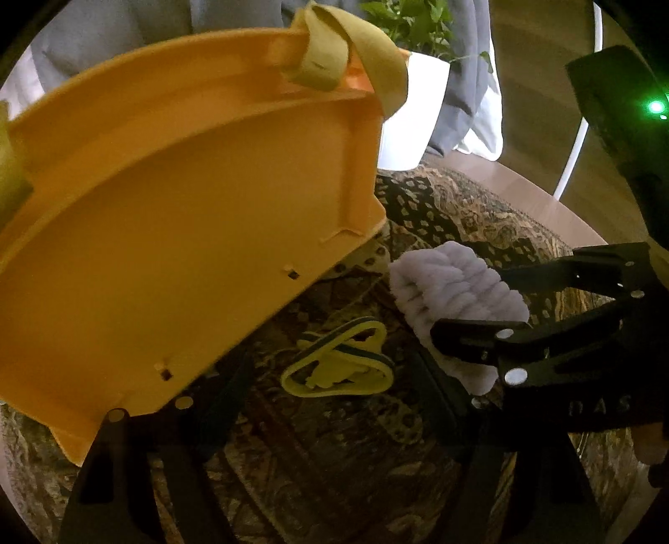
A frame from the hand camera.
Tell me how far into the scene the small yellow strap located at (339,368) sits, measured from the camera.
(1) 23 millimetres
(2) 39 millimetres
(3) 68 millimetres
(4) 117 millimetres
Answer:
4
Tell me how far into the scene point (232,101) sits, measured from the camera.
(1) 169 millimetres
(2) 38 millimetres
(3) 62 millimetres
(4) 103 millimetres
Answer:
3
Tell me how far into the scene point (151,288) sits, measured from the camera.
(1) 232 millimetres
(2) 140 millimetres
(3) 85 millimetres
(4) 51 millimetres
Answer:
3
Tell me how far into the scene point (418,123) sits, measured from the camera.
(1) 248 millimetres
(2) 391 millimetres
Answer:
1
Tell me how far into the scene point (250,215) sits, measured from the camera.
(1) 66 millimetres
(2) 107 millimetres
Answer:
2
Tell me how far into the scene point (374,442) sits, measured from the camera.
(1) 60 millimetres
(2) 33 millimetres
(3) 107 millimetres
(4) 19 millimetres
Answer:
3
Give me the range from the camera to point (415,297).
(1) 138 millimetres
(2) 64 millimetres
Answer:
1
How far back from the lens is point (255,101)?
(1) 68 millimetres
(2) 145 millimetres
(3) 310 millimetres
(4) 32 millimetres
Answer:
1
